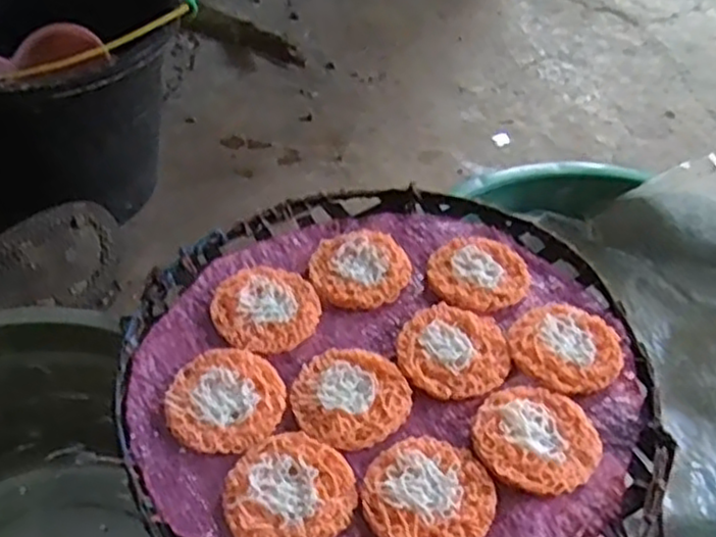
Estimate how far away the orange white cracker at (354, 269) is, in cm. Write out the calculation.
Endpoints: (308, 269), (413, 269)
Physical size ≈ 8.6 cm
Size in pixels = 413 - 308 = 105 px
Focal length ≈ 740 px
Depth = focal length * physical size / size in pixels = 740 * 8.6 / 105 = 60.6 cm
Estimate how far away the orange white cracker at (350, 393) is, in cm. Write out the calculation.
Endpoints: (288, 399), (412, 400)
Physical size ≈ 8.6 cm
Size in pixels = sqrt((412 - 288)^2 + (400 - 399)^2) = 124 px
Depth = focal length * physical size / size in pixels = 740 * 8.6 / 124 = 51.3 cm
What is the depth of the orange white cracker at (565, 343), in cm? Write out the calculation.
Endpoints: (509, 348), (622, 348)
Physical size ≈ 8.3 cm
Size in pixels = 622 - 509 = 113 px
Depth = focal length * physical size / size in pixels = 740 * 8.3 / 113 = 54.4 cm
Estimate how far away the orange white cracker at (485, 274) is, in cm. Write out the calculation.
Endpoints: (426, 275), (530, 275)
Physical size ≈ 8.4 cm
Size in pixels = 530 - 426 = 104 px
Depth = focal length * physical size / size in pixels = 740 * 8.4 / 104 = 59.8 cm
